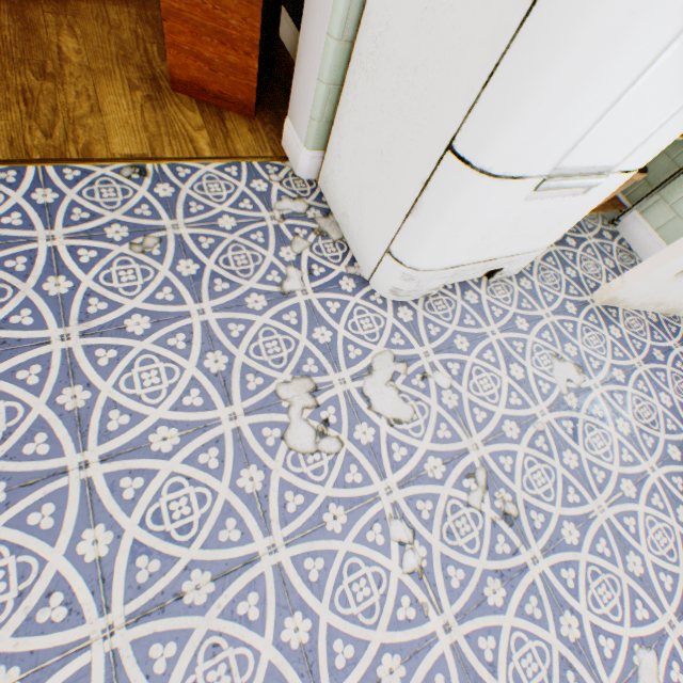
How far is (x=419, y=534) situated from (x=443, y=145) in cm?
131

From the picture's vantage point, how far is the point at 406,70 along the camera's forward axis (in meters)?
1.13

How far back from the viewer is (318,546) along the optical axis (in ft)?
3.64

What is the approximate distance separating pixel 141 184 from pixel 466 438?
1.82m

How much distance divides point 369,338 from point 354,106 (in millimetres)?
977

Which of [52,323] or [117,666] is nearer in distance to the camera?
[117,666]

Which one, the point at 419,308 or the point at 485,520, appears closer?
the point at 485,520

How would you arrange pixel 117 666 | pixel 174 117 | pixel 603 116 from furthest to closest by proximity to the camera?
1. pixel 174 117
2. pixel 603 116
3. pixel 117 666

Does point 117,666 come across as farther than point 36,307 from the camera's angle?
No

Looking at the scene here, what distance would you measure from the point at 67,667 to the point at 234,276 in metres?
1.27

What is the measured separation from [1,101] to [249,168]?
1.08 m

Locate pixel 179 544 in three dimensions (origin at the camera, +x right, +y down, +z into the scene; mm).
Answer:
(-477, 600, 1008)

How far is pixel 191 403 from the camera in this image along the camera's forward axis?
3.91 ft

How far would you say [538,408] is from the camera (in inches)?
64.0

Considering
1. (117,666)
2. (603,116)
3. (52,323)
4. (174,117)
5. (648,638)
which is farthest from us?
(174,117)

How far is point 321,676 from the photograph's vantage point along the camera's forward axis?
0.97 meters

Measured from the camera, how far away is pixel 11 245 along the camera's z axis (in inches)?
49.3

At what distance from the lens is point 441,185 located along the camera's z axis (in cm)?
114

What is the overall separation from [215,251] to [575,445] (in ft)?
6.13

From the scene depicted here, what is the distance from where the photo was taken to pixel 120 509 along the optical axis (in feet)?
3.30

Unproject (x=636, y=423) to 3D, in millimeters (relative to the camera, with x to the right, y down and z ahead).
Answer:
(1528, 423, 1769)

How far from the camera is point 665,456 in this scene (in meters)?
1.72

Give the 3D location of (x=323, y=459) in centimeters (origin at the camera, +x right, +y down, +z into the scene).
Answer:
(-6, 43, 124)
